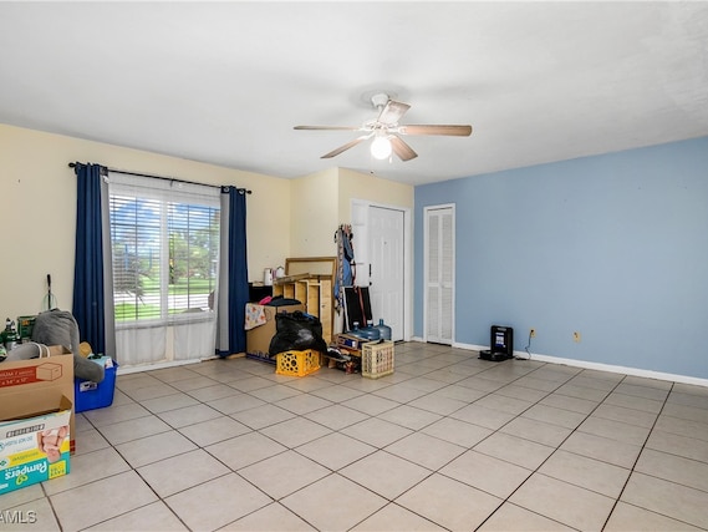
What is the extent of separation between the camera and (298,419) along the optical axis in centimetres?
318

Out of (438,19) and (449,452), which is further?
(449,452)

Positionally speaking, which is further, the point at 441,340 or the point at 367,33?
the point at 441,340

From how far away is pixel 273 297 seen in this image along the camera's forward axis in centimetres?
551

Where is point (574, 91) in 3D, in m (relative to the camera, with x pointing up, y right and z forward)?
(1.38, 1.74, 3.07)

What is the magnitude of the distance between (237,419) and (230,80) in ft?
8.81

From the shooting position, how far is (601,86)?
299cm

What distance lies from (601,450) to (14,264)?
17.5 ft

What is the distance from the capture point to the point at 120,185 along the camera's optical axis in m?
4.36

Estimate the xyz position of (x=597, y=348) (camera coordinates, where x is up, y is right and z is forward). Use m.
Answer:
(-1.01, 3.01, 4.79)

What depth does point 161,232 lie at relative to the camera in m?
4.69

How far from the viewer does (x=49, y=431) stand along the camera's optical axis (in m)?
2.24

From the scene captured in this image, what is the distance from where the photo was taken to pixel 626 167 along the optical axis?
4.57 meters

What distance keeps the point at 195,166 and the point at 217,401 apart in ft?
10.1

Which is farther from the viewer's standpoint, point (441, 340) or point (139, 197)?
point (441, 340)

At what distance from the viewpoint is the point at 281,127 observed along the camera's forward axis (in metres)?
3.84

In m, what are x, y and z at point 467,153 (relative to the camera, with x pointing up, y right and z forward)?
(1.37, 1.38, 4.72)

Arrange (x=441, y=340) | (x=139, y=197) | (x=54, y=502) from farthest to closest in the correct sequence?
(x=441, y=340), (x=139, y=197), (x=54, y=502)

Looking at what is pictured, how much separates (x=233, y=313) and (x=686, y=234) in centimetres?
547

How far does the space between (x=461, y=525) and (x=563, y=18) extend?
2.75 meters

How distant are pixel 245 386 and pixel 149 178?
2.71m

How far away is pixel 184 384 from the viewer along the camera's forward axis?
13.6ft

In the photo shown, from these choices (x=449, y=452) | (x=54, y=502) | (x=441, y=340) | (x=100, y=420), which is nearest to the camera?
(x=54, y=502)
